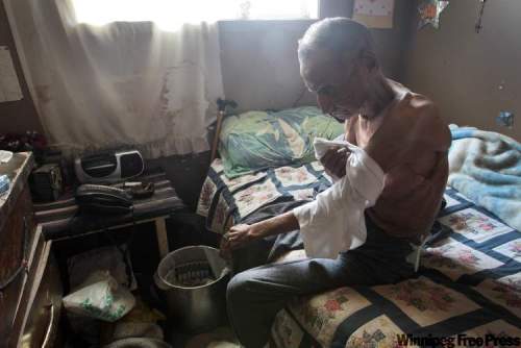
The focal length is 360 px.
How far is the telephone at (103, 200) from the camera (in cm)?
155.2
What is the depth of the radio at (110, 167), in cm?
187.4
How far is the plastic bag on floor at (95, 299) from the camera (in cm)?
140.5
